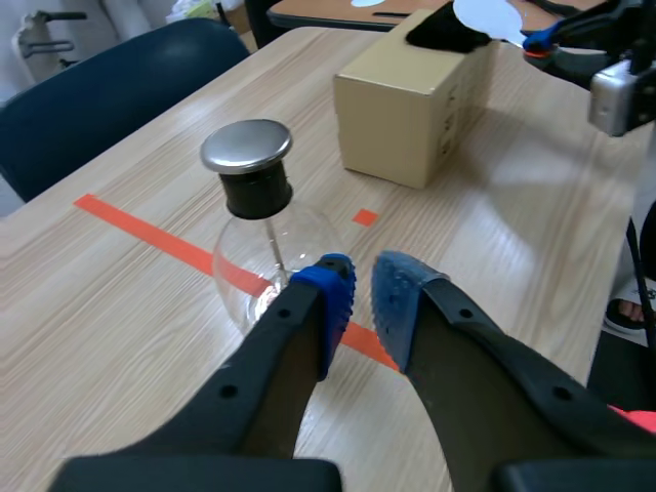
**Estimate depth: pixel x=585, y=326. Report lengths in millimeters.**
About 279 mm.

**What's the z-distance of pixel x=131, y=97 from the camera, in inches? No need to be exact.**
About 24 in.

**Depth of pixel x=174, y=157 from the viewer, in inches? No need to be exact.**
About 20 in.

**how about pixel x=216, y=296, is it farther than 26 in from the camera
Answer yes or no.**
No.

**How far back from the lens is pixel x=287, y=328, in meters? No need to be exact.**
About 0.08 m.

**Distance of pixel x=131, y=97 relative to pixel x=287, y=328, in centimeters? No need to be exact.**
About 65 cm.

